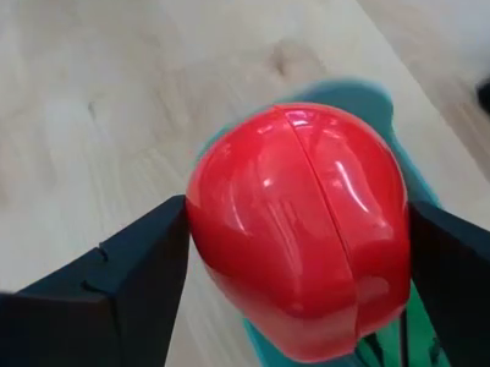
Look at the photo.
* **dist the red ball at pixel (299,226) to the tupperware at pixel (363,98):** 18.4 cm
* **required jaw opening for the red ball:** 5.3 cm
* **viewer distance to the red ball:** 8.4 cm
